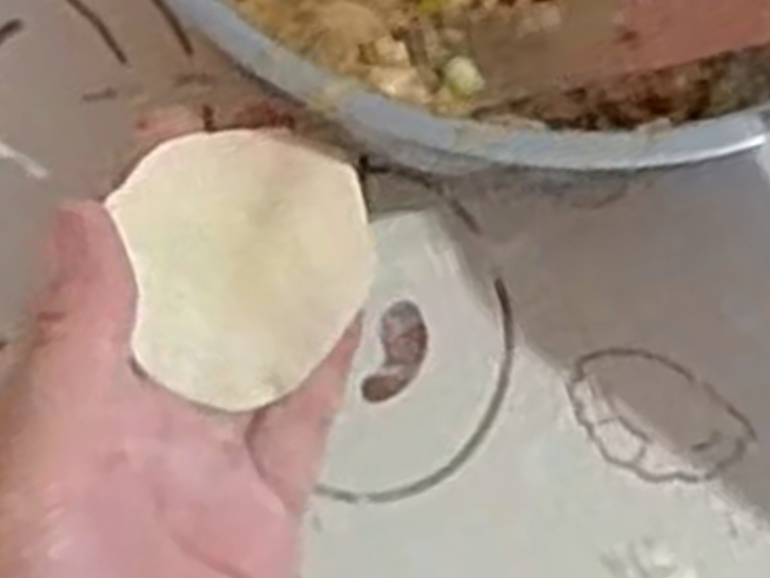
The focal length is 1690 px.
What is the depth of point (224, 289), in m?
0.363
